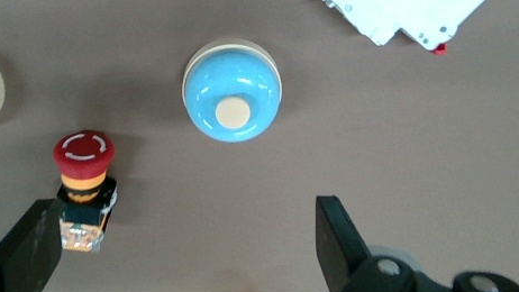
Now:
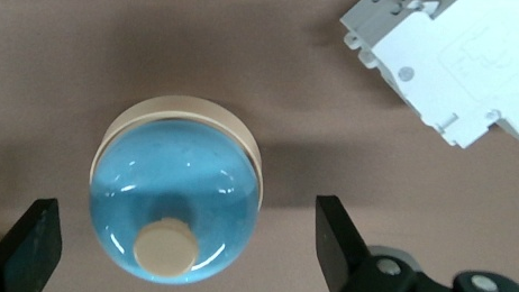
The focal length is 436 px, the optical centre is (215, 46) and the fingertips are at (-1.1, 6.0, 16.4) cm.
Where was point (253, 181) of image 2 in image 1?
[275, 80]
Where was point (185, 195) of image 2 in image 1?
[239, 87]
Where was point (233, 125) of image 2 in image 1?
[261, 50]
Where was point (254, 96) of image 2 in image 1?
[272, 34]
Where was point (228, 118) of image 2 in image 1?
[258, 48]
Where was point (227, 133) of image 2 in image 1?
[258, 54]
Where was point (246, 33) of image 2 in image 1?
out of view
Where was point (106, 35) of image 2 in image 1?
[183, 7]
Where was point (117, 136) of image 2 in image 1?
[196, 62]
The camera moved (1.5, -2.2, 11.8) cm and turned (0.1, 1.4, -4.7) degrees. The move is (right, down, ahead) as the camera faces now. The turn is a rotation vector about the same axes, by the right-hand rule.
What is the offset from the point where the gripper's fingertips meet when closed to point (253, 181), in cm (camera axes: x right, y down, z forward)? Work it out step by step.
Same point in image 1: (275, 80)
Lens distortion: small
Corrected for the turn = (275, 80) rotated by (-0.1, -1.4, 4.7) degrees = (261, 85)
Disparity in y = 85 - 181 = -96 px
Pixels from centre = 85 - 46 = 39 px
Depth = (focal length * move down - pixels from centre * move ahead) / disparity = (436 * (-2.2) - 39 * 11.8) / (-96) = (-959.2 - 460.2) / (-96) = -1419.4 / (-96) = 14.8 cm
Right of the camera = (x - centre x) * depth / focal length = (253 - 215) * 14.8 / 436 = 1.3 cm
Down from the camera = (y - centre y) * depth / focal length = (181 - 46) * 14.8 / 436 = 4.6 cm
Offset = (right, down, depth) - fingertips = (1.3, 4.6, 14.8) - (-1.1, 6.0, 16.4) = (2.4, -1.4, -1.6) cm
Would the fingertips close on that exact spot? maybe
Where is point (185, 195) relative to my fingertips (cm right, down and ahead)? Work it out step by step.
Same point in image 1: (239, 87)
Lens distortion: small
Corrected for the turn = (239, 87) rotated by (-0.1, -1.4, 4.7) degrees = (225, 89)
Disparity in y = 89 - 195 = -106 px
Pixels from centre = 89 - 46 = 43 px
Depth = (focal length * move down - pixels from centre * move ahead) / disparity = (436 * (-2.2) - 43 * 11.8) / (-106) = (-959.2 - 507.4) / (-106) = -1466.6 / (-106) = 13.8 cm
Right of the camera = (x - centre x) * depth / focal length = (185 - 215) * 13.8 / 436 = -0.9 cm
Down from the camera = (y - centre y) * depth / focal length = (195 - 46) * 13.8 / 436 = 4.7 cm
Offset = (right, down, depth) - fingertips = (-0.9, 4.7, 13.8) - (-1.1, 6.0, 16.4) = (0.2, -1.3, -2.6) cm
Would the fingertips close on that exact spot? maybe
